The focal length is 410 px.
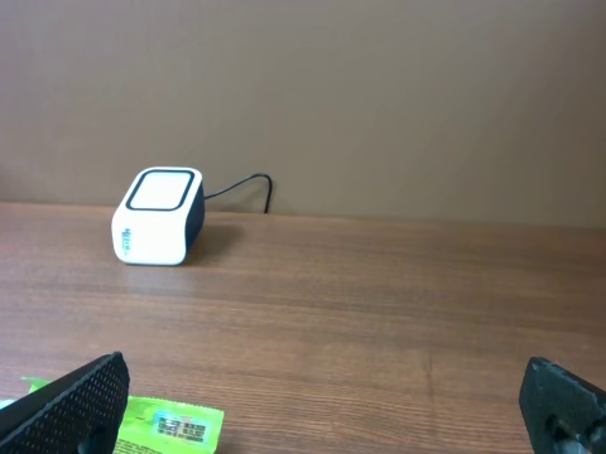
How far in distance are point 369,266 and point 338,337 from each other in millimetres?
134

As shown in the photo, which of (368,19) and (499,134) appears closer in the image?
(368,19)

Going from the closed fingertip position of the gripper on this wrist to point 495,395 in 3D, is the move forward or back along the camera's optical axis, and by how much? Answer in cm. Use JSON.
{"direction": "forward", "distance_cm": 22.1}

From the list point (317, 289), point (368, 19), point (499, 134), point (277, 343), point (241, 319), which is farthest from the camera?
point (499, 134)

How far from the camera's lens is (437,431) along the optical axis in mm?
288

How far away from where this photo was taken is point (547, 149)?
1.810 ft

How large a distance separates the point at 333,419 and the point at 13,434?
27.0 centimetres

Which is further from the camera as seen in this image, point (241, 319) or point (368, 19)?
point (368, 19)

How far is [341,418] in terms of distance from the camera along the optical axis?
302 millimetres

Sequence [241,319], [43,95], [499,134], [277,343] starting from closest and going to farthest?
[277,343] → [241,319] → [499,134] → [43,95]

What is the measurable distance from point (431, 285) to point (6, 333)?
42.7 cm

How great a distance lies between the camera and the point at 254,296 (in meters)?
0.44

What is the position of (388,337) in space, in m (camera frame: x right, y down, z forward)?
(0.080, 0.103, 0.380)

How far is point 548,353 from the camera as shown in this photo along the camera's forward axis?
0.35 metres

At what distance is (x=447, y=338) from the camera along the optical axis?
0.38m

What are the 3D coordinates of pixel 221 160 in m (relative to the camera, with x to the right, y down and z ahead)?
(-0.121, -0.099, 0.620)

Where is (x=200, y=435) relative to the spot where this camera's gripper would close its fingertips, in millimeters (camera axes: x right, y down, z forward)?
(-71, 101, 173)

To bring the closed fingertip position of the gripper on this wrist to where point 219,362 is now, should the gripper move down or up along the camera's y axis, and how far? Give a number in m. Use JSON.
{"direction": "down", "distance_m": 0.082}

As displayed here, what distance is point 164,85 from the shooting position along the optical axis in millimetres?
581

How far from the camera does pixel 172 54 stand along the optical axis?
1.843 ft

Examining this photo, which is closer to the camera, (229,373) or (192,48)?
(229,373)

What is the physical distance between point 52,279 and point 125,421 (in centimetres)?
27.1

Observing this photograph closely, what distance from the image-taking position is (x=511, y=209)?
0.60 meters

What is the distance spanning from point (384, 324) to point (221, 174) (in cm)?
35.5

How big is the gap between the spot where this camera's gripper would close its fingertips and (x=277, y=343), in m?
0.29

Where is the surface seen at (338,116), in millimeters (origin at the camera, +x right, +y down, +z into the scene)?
(51, -154, 569)

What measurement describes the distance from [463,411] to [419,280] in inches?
7.15
